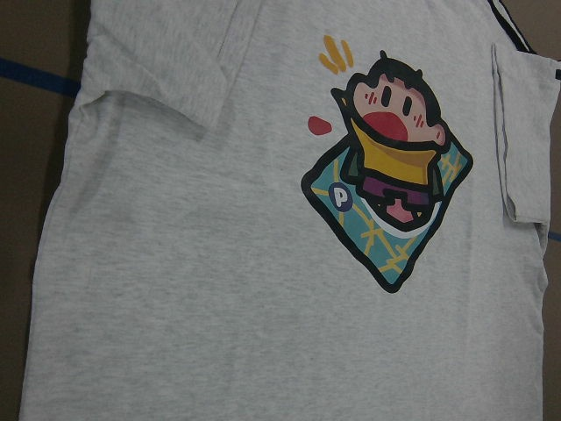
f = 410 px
How much distance separates the camera from the spot at 270,269? I need it in centimeters. 29.0 cm
So which is further, the spot at 408,267 or the spot at 494,89? the spot at 494,89
Give the depth of the spot at 516,376 relative to the camera. I need it in centimeters. 44.8 cm
camera to the spot at 118,83 distance pls
I need it in centimeters. 23.8 cm
